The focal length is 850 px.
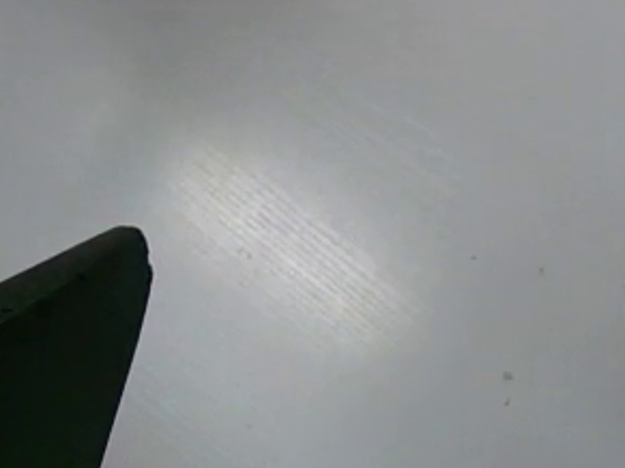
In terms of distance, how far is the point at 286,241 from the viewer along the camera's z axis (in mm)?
409

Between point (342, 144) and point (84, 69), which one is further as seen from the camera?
point (84, 69)

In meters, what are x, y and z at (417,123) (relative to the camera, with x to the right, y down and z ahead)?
(0.052, -0.055, 0.413)

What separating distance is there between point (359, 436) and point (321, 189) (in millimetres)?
115

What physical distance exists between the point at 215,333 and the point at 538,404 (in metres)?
0.150

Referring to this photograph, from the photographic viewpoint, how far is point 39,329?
115 mm

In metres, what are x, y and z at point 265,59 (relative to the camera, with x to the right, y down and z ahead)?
(-0.024, -0.090, 0.431)

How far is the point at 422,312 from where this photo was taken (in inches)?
15.47

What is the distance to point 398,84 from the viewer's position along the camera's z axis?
419 mm

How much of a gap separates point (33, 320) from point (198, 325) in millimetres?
294

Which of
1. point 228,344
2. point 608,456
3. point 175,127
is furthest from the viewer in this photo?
point 175,127

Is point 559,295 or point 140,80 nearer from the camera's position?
point 559,295

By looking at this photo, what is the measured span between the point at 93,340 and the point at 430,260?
0.279 m

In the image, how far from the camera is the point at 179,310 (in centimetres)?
40.8

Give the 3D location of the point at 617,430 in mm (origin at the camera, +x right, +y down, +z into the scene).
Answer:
(135, 87, 370)

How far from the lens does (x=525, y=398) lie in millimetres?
378

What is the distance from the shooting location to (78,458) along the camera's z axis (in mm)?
130

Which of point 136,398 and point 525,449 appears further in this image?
point 136,398

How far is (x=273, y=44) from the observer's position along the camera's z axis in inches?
17.03

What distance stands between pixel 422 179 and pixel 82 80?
18.1cm

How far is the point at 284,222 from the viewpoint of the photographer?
0.411 metres

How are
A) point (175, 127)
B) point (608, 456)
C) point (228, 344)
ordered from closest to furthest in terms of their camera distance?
point (608, 456), point (228, 344), point (175, 127)

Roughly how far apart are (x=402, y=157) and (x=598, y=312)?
0.386 ft
